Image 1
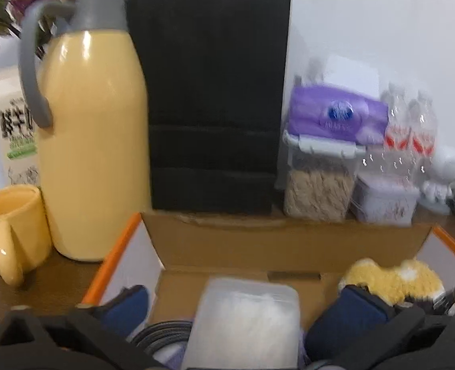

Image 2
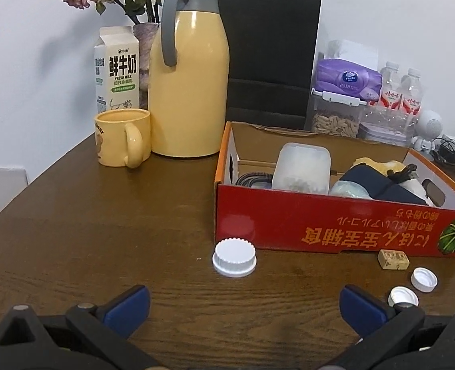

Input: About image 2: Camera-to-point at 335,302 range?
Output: 9 inches.
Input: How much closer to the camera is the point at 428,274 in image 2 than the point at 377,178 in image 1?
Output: 8 inches.
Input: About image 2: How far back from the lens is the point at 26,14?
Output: 24 inches.
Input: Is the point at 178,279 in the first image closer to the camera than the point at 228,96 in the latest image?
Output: Yes.
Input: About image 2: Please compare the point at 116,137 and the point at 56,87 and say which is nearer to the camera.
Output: The point at 116,137.
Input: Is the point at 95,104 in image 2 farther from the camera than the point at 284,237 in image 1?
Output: Yes.
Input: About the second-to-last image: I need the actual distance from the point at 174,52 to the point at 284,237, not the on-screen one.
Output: 11 inches.
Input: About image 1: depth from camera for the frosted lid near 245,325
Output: 6 inches.
